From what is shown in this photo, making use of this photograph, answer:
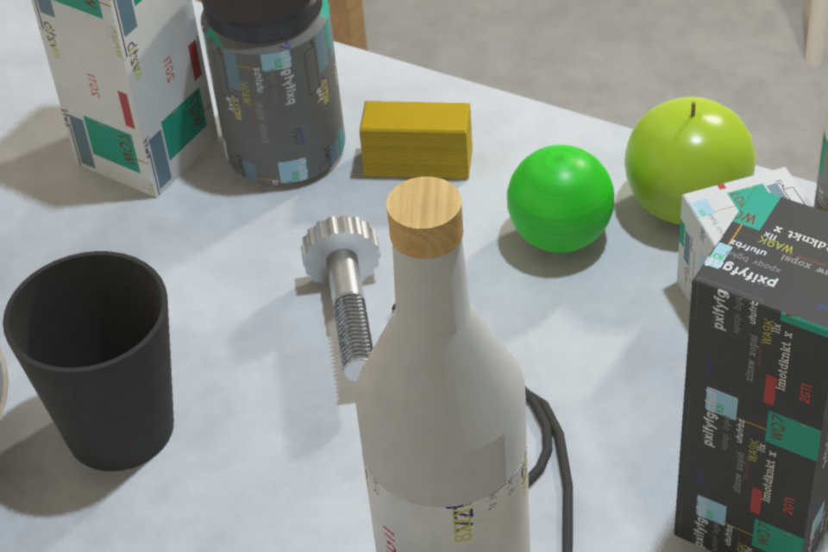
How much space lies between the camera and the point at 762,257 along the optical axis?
79.8 centimetres

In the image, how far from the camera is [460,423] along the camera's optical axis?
0.741m

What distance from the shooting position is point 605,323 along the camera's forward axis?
104.4 centimetres

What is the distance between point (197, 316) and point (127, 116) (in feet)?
0.456

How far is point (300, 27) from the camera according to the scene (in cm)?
106.3

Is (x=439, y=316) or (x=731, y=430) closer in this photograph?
(x=439, y=316)

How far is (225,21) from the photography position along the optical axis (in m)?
1.057

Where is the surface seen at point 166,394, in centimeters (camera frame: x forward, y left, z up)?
(97.2, 13.9, -6.6)

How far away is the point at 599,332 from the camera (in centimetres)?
103.9

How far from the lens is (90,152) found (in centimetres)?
115.5

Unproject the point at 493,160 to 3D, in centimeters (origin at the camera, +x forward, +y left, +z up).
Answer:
(115.1, -5.3, 7.6)

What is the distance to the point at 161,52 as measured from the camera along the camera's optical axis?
1.094 metres

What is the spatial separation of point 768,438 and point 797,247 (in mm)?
98

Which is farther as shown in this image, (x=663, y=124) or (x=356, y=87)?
(x=356, y=87)

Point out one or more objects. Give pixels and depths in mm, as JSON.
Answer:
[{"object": "bolt", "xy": [345, 271], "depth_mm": 1042}, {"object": "cup", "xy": [95, 329], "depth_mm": 999}]

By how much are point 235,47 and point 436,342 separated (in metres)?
0.397

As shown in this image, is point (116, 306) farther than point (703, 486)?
Yes

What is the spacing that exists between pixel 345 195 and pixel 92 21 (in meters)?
0.199
